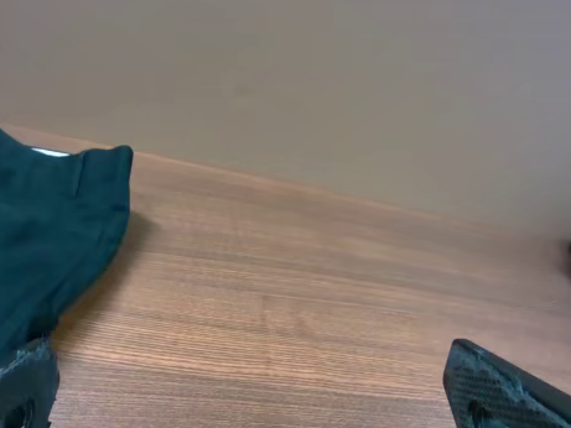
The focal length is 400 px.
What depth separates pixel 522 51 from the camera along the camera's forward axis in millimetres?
582

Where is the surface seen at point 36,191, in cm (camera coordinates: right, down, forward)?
(-23.0, -2.1, 35.3)

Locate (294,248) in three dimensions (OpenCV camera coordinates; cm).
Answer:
(0.9, 4.0, 48.0)

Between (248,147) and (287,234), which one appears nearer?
(287,234)

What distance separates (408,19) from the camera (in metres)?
0.54

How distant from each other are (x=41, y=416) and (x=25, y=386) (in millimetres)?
12

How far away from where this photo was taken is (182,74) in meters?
0.53

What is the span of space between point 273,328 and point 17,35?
0.48m

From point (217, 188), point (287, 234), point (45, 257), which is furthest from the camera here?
point (217, 188)

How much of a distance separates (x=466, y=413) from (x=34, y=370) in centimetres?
9.3

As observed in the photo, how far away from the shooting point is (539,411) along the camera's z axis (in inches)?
2.69

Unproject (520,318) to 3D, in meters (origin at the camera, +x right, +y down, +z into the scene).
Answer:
(0.281, 0.126, 0.499)

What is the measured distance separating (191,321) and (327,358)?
120mm

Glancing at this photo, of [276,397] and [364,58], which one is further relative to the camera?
[364,58]

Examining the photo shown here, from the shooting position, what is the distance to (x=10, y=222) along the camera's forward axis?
30.7 cm

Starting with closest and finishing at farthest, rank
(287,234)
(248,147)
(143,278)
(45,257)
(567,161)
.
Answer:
(45,257), (143,278), (287,234), (248,147), (567,161)

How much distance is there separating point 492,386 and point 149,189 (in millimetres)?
468

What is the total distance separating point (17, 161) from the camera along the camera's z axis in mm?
365

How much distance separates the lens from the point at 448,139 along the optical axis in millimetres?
639

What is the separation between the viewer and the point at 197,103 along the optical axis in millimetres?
556

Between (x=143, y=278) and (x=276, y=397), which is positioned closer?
(x=276, y=397)

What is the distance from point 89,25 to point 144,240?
29.5 cm

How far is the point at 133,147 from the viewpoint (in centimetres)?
57.5
